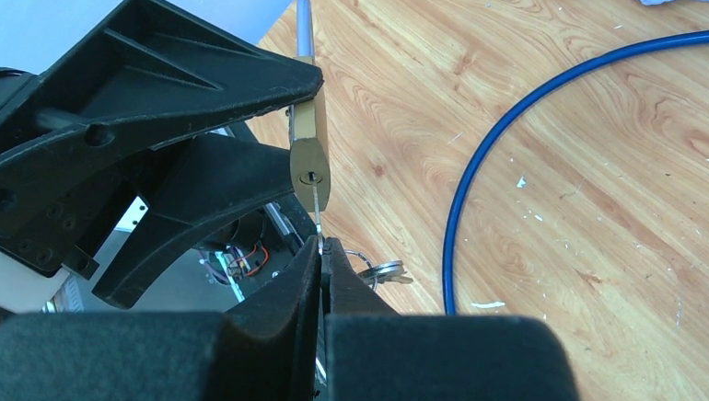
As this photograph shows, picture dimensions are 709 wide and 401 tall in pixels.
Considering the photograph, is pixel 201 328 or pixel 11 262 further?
pixel 11 262

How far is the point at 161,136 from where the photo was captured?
0.137m

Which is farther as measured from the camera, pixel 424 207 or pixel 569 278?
pixel 424 207

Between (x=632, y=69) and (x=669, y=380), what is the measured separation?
0.297 metres

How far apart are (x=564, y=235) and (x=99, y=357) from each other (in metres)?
0.446

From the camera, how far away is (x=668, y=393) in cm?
35.2

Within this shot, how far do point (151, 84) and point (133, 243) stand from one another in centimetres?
8.0

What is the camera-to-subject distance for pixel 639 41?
1.353 feet

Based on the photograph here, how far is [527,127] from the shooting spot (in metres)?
0.447

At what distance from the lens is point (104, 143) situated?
0.128 meters

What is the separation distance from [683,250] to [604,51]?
0.704 ft

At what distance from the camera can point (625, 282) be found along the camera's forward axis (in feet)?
1.246

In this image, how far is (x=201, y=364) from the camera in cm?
3.3

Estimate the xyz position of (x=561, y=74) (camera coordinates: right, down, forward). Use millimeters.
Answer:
(226, -139, 436)

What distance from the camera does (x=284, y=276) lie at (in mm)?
104

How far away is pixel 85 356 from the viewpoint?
32 mm

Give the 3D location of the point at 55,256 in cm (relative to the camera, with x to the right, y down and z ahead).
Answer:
(-11.8, 2.2, 15.1)

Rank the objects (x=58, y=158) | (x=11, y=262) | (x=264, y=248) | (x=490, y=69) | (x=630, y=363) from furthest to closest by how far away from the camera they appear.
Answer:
(x=264, y=248)
(x=490, y=69)
(x=630, y=363)
(x=11, y=262)
(x=58, y=158)

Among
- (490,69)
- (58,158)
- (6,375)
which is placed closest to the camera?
(6,375)

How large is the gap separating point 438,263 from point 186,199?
33.1 centimetres

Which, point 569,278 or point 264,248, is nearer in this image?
point 569,278

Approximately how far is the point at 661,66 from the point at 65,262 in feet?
1.687

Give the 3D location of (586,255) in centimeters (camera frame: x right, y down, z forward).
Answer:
(22.9, 5.4, 39.8)
